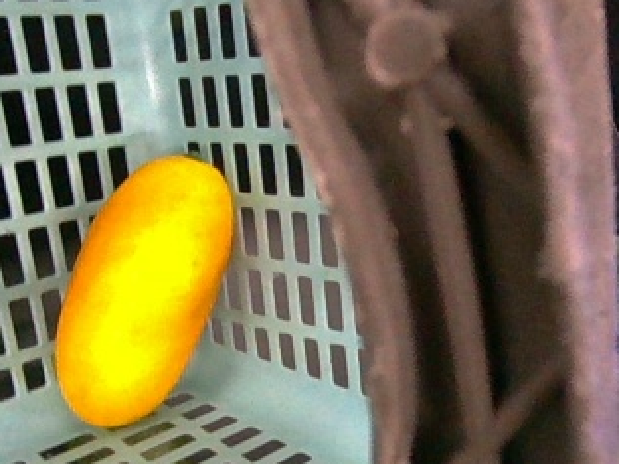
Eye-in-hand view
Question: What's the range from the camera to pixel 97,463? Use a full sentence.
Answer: Pixel 97,463 lies at roughly 29.7 cm from the camera.

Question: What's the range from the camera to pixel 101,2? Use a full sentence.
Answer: Pixel 101,2 lies at roughly 32.3 cm from the camera.

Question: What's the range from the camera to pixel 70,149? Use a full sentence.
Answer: Pixel 70,149 lies at roughly 31.1 cm from the camera.

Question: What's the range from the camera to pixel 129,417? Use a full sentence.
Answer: Pixel 129,417 lies at roughly 30.9 cm from the camera.

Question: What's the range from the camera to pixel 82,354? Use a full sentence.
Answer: Pixel 82,354 lies at roughly 29.5 cm from the camera.

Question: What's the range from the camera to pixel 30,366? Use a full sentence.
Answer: Pixel 30,366 lies at roughly 32.2 cm from the camera.

